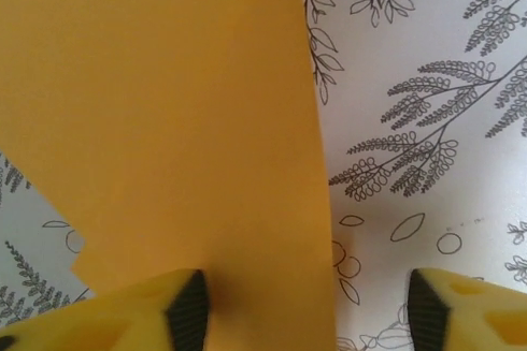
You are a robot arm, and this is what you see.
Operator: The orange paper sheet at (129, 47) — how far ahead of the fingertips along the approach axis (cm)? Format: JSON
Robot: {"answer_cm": 5}
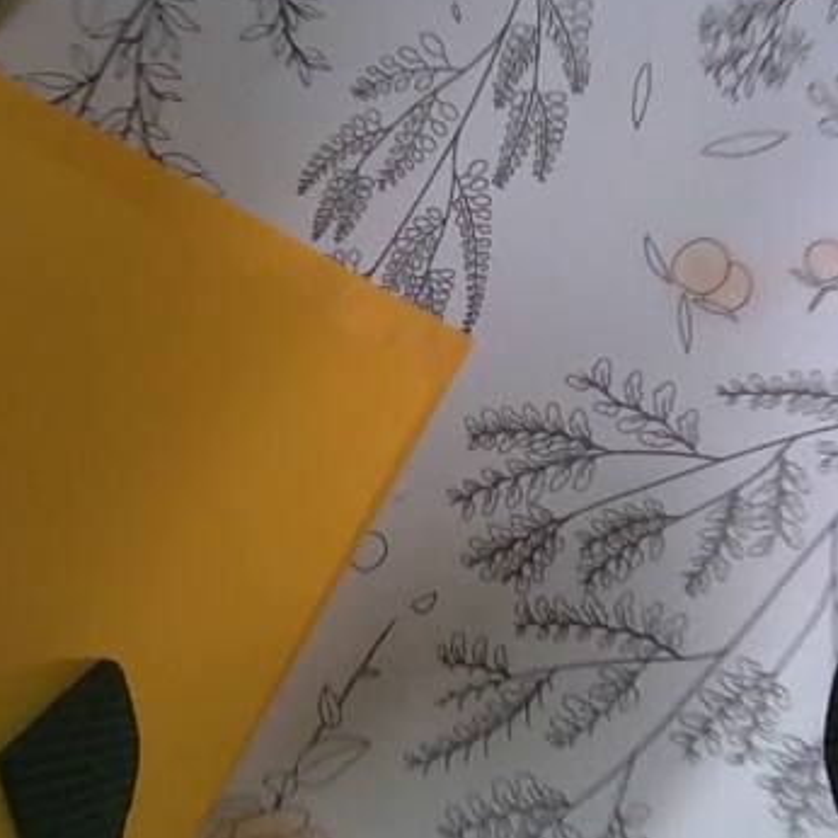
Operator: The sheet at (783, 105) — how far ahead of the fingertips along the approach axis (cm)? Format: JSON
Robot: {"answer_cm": 9}
